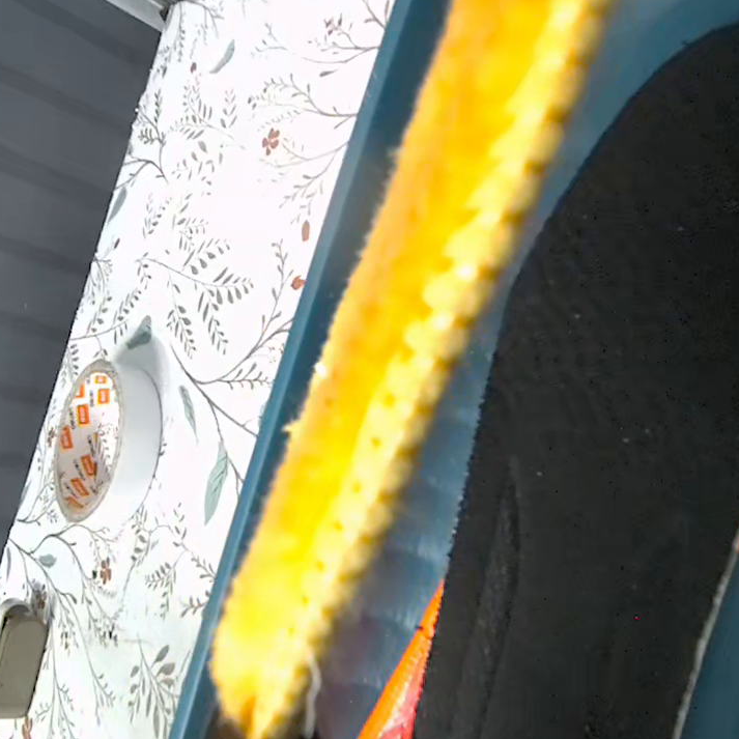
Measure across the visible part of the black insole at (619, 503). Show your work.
Physical span ≈ 6.4 cm
Edge pixels: (473, 451), (734, 544)
Apparent span = sqrt((734 - 473)^2 + (544 - 451)^2) = 277 px
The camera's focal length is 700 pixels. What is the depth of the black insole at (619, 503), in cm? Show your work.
Depth = focal length * physical span / apparent span = 700 * 6.4 / 277 = 16.2 cm
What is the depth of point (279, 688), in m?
0.075
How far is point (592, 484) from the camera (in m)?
0.167
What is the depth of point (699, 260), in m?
0.157
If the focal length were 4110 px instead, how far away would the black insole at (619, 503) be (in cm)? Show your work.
Depth = focal length * physical span / apparent span = 4110 * 6.4 / 277 = 95.0 cm
